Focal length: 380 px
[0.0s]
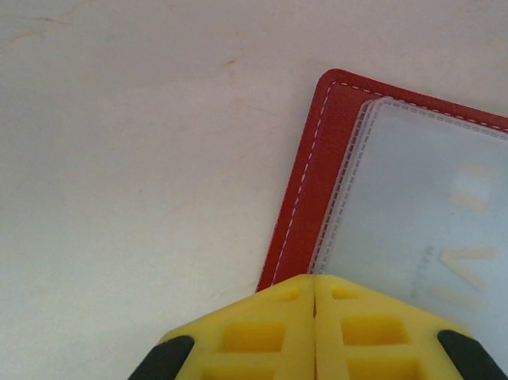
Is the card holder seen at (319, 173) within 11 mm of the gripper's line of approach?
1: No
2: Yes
1
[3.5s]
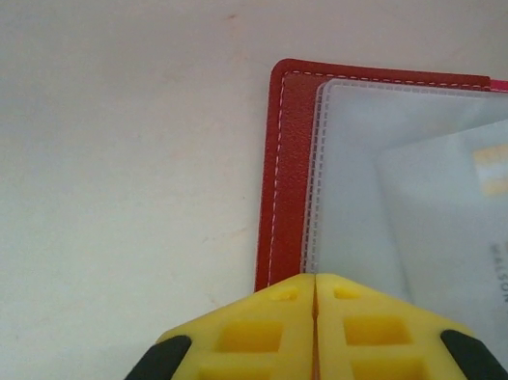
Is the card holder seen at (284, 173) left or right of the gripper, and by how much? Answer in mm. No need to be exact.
8 mm left.
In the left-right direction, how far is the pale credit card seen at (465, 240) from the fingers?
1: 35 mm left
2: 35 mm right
2
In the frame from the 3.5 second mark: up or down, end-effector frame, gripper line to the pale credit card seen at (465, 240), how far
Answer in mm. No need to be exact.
14 mm up.
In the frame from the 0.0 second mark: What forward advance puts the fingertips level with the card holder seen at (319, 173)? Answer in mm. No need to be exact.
19 mm.
